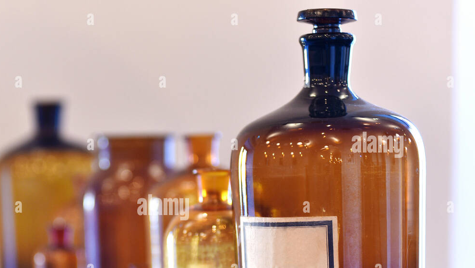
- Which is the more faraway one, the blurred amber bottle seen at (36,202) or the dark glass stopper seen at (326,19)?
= blurred amber bottle
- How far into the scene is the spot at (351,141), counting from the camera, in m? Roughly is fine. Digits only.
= 1.22
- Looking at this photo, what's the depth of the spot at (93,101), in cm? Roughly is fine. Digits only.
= 232
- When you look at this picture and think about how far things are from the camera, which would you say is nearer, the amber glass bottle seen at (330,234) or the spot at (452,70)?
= amber glass bottle seen at (330,234)
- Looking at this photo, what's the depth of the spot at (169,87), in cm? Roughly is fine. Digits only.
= 226
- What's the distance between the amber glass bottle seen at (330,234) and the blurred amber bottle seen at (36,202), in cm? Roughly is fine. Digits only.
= 83
